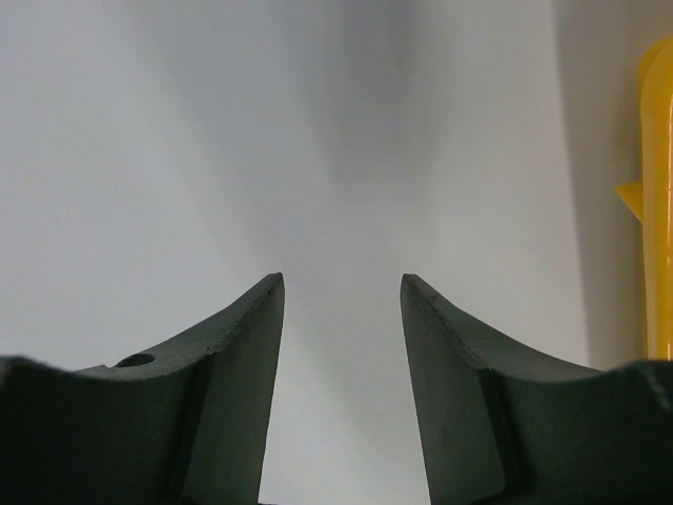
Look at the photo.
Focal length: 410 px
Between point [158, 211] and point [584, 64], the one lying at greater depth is point [158, 211].
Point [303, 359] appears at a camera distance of 281 mm.
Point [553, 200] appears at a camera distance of 193 mm.
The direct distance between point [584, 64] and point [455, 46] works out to 52 mm.
